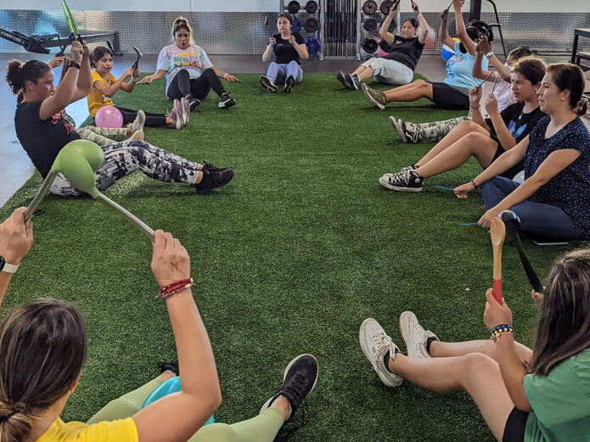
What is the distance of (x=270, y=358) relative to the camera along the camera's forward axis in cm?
264

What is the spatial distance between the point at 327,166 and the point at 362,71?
141 inches

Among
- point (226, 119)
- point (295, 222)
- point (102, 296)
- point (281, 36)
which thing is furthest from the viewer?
point (281, 36)

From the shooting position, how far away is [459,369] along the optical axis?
2176 mm

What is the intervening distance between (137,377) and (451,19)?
10.5 meters

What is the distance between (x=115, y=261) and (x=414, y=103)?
482cm

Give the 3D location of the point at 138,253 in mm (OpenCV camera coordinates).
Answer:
(-812, 168, 3578)

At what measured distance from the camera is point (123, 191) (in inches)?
180

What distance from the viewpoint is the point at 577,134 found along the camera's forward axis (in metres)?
3.46

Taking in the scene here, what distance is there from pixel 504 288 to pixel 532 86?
1.45 m

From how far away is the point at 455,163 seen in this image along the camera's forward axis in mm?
4489

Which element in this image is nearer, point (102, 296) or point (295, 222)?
point (102, 296)

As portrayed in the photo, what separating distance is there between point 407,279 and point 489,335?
1.99 ft

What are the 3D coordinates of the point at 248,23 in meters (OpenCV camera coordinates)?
(-0.80, -3.40, 11.83)

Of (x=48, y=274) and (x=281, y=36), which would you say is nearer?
(x=48, y=274)

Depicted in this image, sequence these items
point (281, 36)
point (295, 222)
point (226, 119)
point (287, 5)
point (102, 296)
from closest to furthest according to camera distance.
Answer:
point (102, 296) < point (295, 222) < point (226, 119) < point (281, 36) < point (287, 5)

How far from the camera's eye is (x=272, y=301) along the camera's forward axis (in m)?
3.08

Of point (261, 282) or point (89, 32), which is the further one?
point (89, 32)

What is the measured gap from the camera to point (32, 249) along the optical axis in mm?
3561

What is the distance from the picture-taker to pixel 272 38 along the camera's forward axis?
824 cm

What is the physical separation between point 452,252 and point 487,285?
16.2 inches

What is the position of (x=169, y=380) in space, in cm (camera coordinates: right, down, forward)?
(-37, 47, 204)

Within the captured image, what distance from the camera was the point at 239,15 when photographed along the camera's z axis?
38.6 feet
